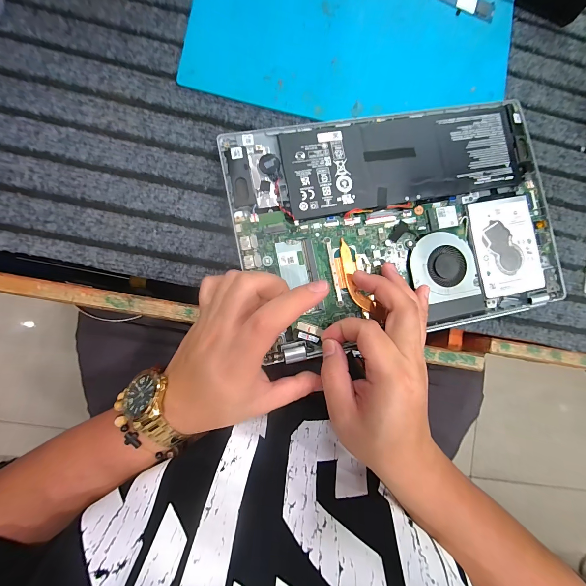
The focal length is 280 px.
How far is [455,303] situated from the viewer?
0.283m

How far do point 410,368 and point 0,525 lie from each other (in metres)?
0.351

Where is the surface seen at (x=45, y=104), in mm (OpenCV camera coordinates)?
(-227, -172, 260)

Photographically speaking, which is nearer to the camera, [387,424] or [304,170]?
[387,424]

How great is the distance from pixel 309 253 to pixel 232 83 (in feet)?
0.612

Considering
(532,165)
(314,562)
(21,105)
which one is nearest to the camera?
(314,562)

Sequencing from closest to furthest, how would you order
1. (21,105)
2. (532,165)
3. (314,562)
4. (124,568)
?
(124,568), (314,562), (21,105), (532,165)

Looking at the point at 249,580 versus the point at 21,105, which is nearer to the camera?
the point at 249,580

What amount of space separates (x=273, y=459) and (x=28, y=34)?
18.14 inches

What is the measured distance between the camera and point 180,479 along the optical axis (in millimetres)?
233

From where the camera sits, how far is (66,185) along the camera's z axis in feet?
0.852

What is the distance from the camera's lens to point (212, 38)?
10.97 inches

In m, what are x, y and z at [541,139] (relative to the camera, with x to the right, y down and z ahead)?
(0.286, -0.176, 0.327)

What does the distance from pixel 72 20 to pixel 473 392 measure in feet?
2.297

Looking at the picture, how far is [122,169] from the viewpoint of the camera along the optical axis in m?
0.267

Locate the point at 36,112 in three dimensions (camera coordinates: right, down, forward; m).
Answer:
(-0.234, -0.165, 0.259)

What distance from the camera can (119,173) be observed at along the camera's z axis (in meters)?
0.267

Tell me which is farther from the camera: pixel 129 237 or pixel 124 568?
pixel 129 237

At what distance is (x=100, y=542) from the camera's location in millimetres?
196

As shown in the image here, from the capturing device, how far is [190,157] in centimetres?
27.7

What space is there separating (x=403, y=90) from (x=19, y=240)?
40.6cm

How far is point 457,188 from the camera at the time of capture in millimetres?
292

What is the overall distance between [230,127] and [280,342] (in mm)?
217
